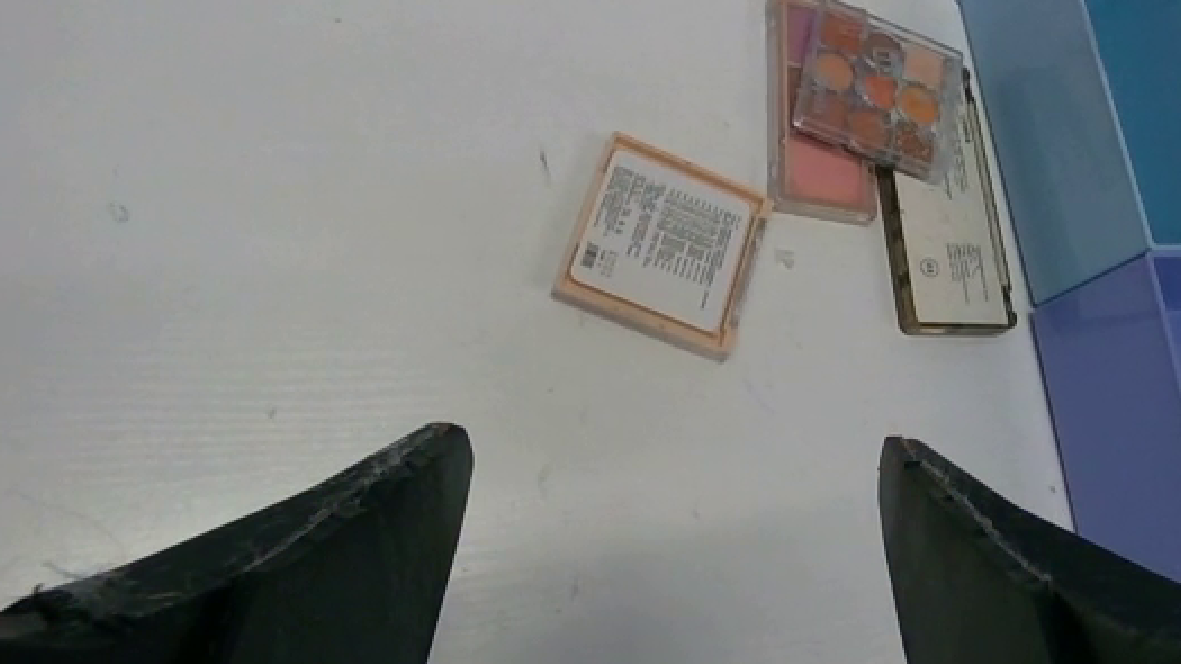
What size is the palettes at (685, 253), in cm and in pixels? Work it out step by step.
Real size ≈ 6.7 cm
Opposite edges: (581, 213), (747, 278)
Size in the image = sqrt((747 - 581)^2 + (278 - 213)^2) = 178 px
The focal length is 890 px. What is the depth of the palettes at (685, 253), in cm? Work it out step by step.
Distance = focal length * real size / size in the image = 890 * 6.7 / 178 = 33.5 cm
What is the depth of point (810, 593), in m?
0.326
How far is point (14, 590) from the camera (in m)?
0.250
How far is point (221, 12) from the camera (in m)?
0.316
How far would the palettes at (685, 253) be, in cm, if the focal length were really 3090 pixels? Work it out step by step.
Distance = focal length * real size / size in the image = 3090 * 6.7 / 178 = 116.3 cm
